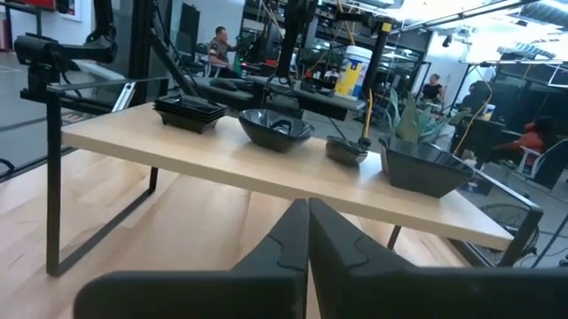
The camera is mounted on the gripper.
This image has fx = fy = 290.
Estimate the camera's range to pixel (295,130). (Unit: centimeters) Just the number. 33.1
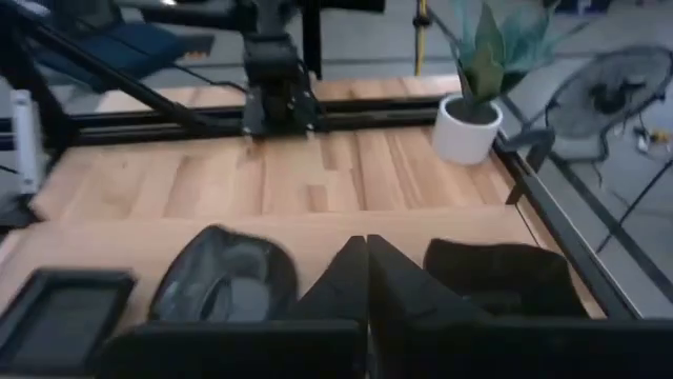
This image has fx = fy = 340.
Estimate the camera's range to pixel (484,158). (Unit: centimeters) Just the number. 55.9
